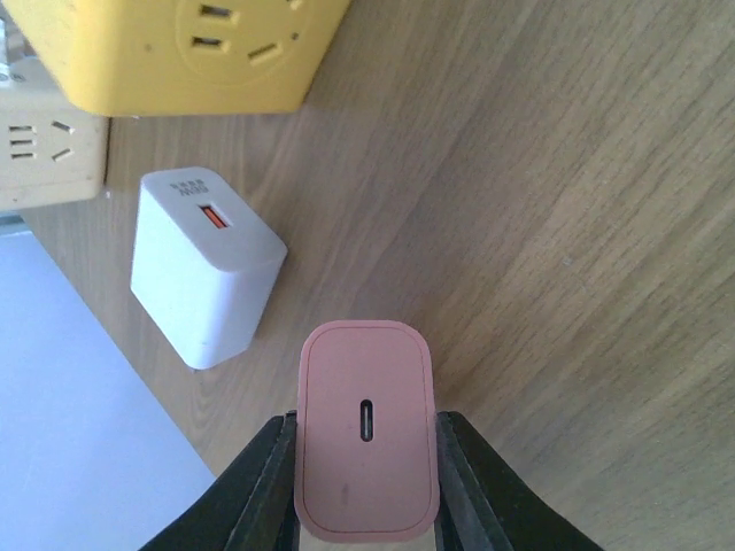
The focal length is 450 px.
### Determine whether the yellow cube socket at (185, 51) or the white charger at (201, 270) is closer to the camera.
The yellow cube socket.

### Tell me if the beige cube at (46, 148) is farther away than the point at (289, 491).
Yes.

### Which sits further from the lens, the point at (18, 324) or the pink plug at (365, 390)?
The point at (18, 324).

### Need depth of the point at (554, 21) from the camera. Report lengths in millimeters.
Roughly 83 millimeters.

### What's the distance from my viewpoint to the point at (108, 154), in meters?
Roughly 0.213 meters.

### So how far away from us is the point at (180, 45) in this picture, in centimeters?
Roughly 8.5 centimeters.

